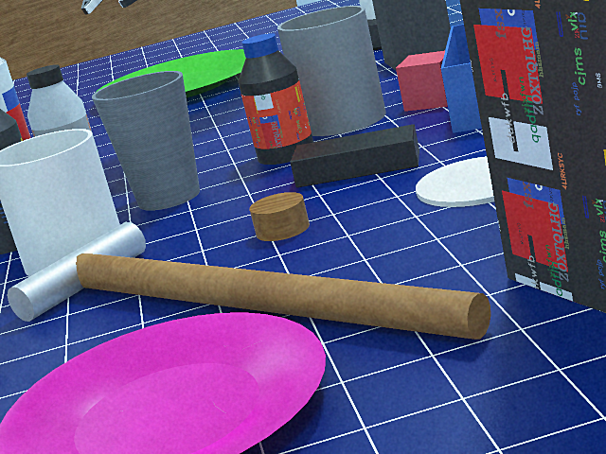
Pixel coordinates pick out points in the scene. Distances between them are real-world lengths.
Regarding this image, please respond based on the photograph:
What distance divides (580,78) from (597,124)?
0.077 ft

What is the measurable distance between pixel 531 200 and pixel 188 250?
302 millimetres

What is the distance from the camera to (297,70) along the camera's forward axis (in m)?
1.002

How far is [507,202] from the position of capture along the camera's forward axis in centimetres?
61.8

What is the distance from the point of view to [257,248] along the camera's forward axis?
78.6cm

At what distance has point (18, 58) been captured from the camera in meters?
5.024

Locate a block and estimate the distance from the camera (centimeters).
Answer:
(421,81), 101.4 centimeters

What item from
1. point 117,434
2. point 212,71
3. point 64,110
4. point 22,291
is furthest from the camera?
point 212,71

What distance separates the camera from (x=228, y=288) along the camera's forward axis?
0.679 m

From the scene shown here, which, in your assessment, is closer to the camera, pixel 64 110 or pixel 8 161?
pixel 8 161

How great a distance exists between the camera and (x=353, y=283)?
2.059 feet

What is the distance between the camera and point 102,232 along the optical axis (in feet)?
2.714

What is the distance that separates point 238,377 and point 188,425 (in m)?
0.047

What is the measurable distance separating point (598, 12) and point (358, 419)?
0.737 ft

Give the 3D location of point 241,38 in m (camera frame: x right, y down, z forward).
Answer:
(-0.088, -0.273, 1.583)

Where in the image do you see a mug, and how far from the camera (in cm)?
[55,196], 80.0 cm

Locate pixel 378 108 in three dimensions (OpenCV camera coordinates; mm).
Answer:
(70, -111, 1020)

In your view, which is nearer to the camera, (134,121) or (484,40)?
(484,40)

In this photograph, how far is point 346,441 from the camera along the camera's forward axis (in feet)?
1.713
